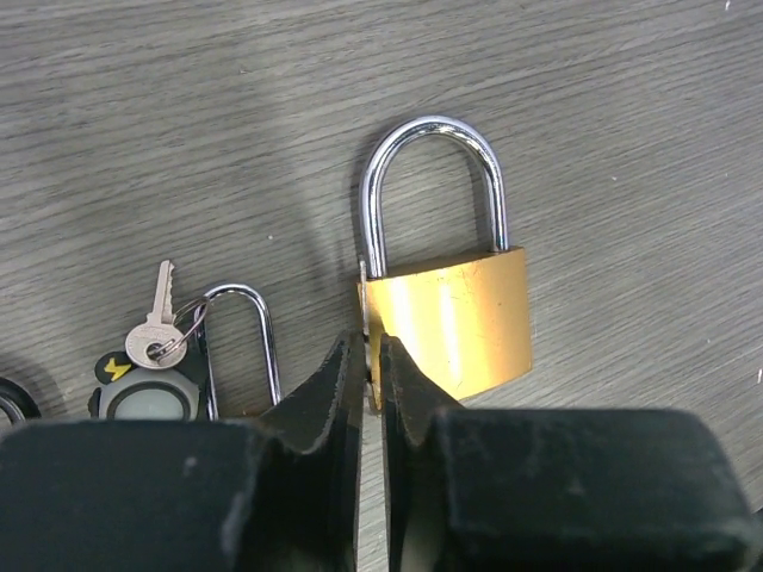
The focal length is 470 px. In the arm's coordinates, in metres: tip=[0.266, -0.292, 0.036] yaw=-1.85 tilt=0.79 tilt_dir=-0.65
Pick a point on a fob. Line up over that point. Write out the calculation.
Fob: at (146, 391)
Where the gripper would land: (351, 330)
Offset right in the picture ≈ -0.066 m
Offset up in the picture ≈ -0.008 m
Picture right, in the arm's axes = (cos(yaw), sin(yaw)) = (cos(-1.85), sin(-1.85)) = (-0.276, -0.961)
Picture up, in the arm's axes = (-sin(yaw), cos(yaw)) = (0.961, -0.276)
Move = offset right × picture right + offset up × picture up = -0.066 × (-0.276, -0.961) + (-0.008) × (0.961, -0.276) = (0.011, 0.066) m
New position = tip + move = (0.266, -0.292) + (0.011, 0.066) = (0.277, -0.226) m
Distance to move = √(0.011² + 0.066²) = 0.067 m
Lined up already (within 0.02 m)? 0.067 ≥ 0.02, so no
